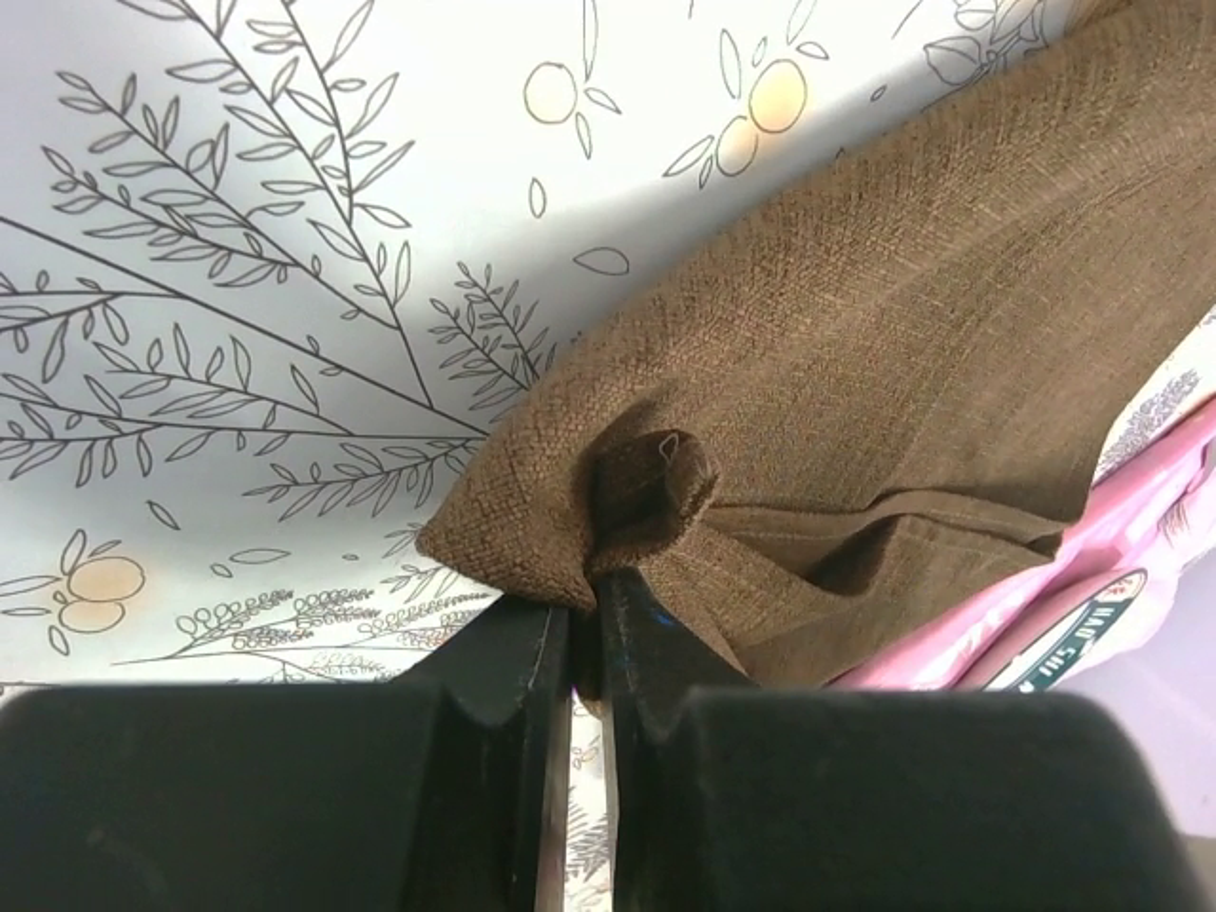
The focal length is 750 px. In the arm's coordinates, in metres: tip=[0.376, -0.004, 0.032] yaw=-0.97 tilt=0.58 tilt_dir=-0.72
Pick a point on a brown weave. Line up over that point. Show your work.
Brown weave: pixel (846, 422)
Spot straight below the gripper: (553, 513)
Offset right in the image ≈ 0.089 m
Offset up in the image ≈ -0.012 m (measured parallel to the ground, though from here the point appears above the landing spot)
Image right, in the arm's axes = (cos(yaw), sin(yaw)) = (cos(-0.97), sin(-0.97)) = (0.565, -0.825)
Image up, in the arm's axes = (-sin(yaw), cos(yaw)) = (0.825, 0.565)
Move = offset right · image right + offset up · image up = 0.089 · (0.565, -0.825) + (-0.012) · (0.825, 0.565) = (0.040, -0.080) m
New position = tip + move = (0.376, -0.004) + (0.040, -0.080) = (0.416, -0.084) m
Length of the move = √(0.040² + (-0.080)²) = 0.089 m
Already lined up (within 0.02 m)? 0.089 ≥ 0.02, so no
